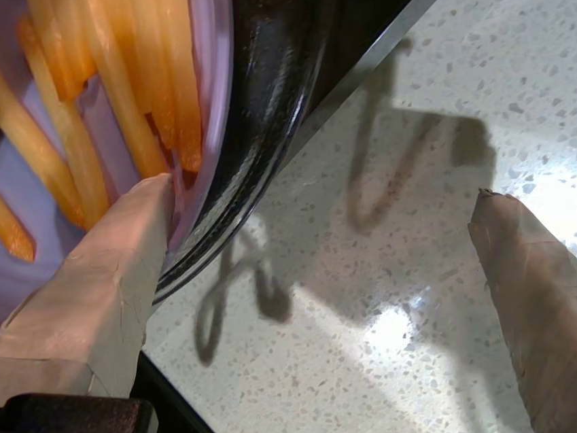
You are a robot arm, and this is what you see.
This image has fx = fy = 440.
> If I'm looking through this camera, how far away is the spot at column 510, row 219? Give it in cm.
Roughly 11.0cm
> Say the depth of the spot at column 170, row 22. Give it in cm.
Roughly 13.6cm
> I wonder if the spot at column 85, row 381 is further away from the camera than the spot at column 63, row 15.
Nope
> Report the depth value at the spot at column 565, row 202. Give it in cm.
Roughly 16.9cm
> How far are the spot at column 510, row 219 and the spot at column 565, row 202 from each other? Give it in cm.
Roughly 7.9cm
